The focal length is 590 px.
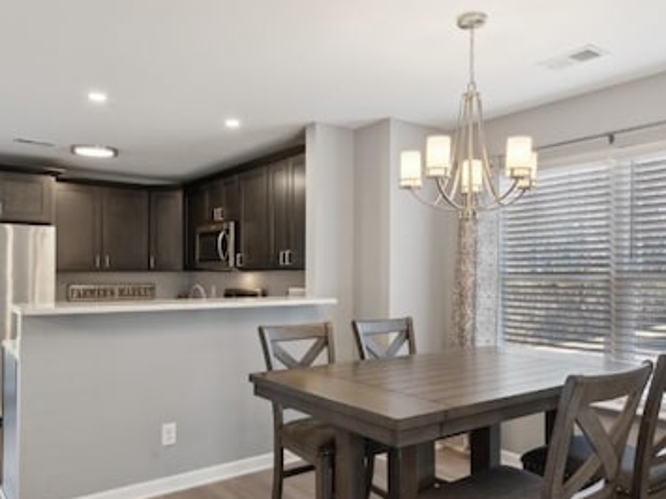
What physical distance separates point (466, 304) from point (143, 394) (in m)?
2.22

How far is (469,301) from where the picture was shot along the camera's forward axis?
4159 millimetres

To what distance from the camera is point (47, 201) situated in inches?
215

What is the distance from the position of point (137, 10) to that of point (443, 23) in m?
1.30

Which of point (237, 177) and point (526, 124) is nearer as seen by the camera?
point (526, 124)

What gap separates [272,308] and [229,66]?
159cm

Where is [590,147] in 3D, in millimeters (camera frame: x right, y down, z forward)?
(1557, -614, 3591)

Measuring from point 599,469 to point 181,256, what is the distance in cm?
551

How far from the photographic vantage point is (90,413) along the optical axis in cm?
328

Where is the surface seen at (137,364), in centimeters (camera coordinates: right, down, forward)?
(-114, 68, 345)

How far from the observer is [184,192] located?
6631 mm

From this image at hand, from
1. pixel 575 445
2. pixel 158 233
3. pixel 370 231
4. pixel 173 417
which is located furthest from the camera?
pixel 158 233

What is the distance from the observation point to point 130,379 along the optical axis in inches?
135

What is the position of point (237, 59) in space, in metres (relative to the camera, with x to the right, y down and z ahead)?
(-0.48, -0.96, 3.07)

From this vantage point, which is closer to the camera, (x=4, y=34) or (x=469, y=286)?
(x=4, y=34)

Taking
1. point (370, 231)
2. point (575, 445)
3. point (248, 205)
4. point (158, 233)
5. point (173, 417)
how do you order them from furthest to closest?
1. point (158, 233)
2. point (248, 205)
3. point (370, 231)
4. point (173, 417)
5. point (575, 445)

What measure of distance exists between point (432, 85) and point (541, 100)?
0.80 metres

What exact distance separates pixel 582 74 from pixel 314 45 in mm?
1498

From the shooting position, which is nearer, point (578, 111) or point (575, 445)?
point (575, 445)

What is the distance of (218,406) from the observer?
12.3 feet

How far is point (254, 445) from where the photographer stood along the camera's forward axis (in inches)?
153

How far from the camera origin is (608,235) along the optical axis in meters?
3.53

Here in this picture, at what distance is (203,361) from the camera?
3705 millimetres
